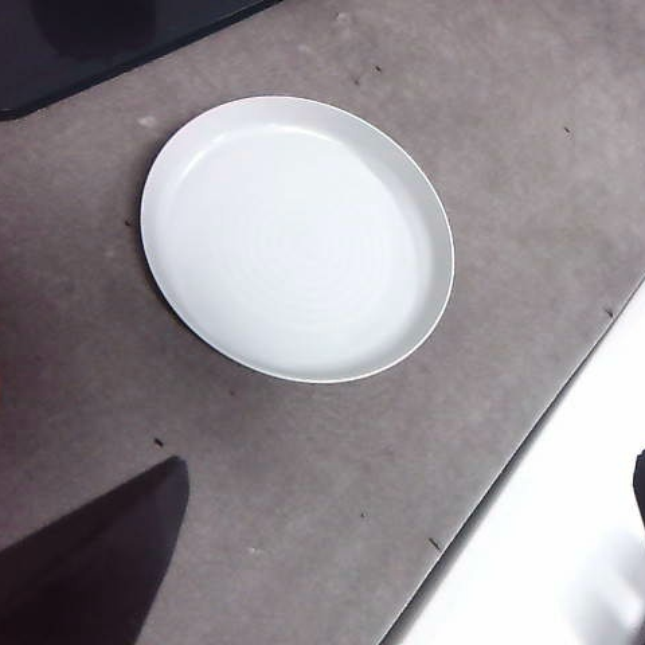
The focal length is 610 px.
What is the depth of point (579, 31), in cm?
56.8
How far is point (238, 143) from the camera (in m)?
0.38
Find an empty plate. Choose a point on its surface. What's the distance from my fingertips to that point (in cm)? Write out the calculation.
Where the fingertips would meet: at (418, 469), depth ≈ 12.3 cm
Empty plate: at (296, 235), depth ≈ 37.6 cm
Ahead = object depth - fingertip depth = 37.6 - 12.3 = 25.3 cm
Right of the fingertips ≈ -7.3 cm
Down from the fingertips ≈ -8.4 cm
Distance = sqrt(ahead^2 + right^2 + down^2) = sqrt(25.3^2 + (-7.3)^2 + (-8.4)^2) = 27.6 cm
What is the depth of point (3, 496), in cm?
27.6
